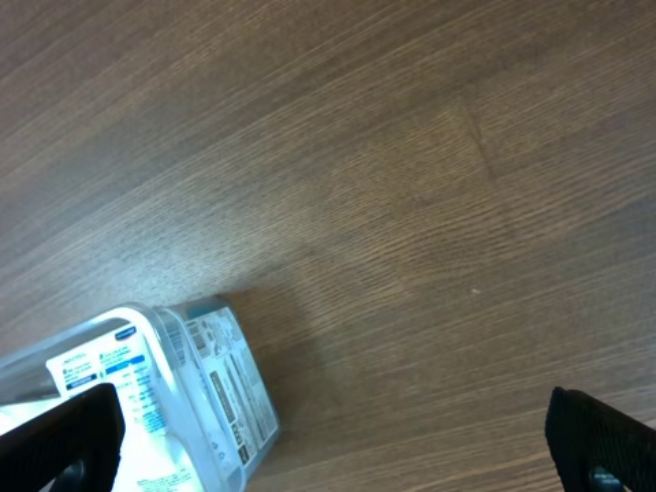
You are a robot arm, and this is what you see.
Does the container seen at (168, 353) lie closer than 30 cm to the tips of the claw? (Y/N)
Y

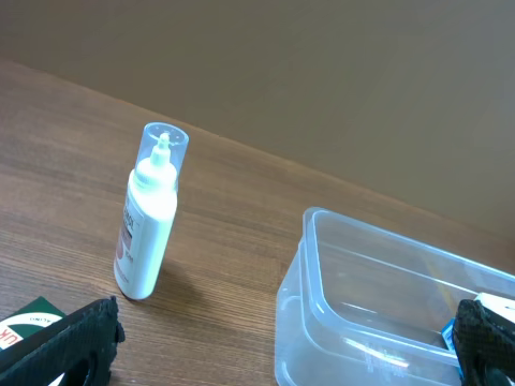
Does the small white bottle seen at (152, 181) lie closer than 8 cm to the tips of the claw? (Y/N)
N

